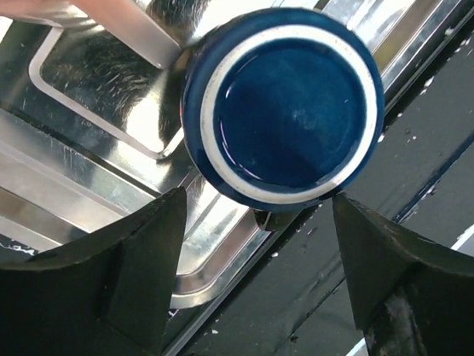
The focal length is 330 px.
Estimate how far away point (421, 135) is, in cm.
23.6
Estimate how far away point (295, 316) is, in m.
0.263
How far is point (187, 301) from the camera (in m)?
0.233
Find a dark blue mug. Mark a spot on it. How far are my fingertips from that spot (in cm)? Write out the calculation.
Where the fingertips would meet: pixel (262, 197), depth ≈ 14.9 cm
Dark blue mug: pixel (283, 102), depth ≈ 12.2 cm
Ahead = object depth - fingertip depth = 12.2 - 14.9 = -2.7 cm
Right of the fingertips ≈ 0.8 cm
Down from the fingertips ≈ -3.8 cm
Straight-line distance = √(ahead² + right² + down²) = √((-2.7)² + 0.8² + (-3.8)²) = 4.7 cm
